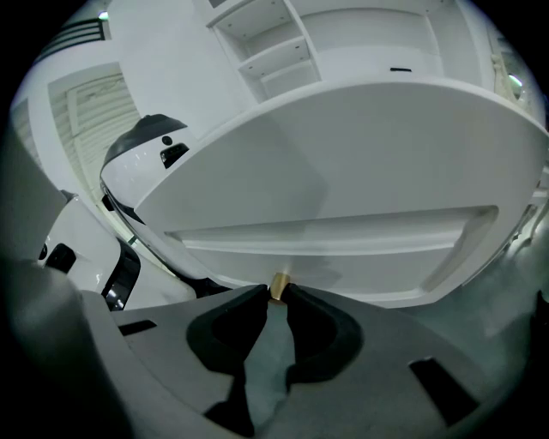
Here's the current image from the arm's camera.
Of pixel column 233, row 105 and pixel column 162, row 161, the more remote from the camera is pixel column 233, row 105.
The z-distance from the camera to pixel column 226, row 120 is 68 centimeters.
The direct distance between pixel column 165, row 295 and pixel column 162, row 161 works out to 63 centimeters.
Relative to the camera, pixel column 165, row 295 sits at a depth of 46 centimeters.
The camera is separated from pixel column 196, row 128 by 76 centimeters.
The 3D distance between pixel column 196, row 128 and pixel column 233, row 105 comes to 38 centimeters.
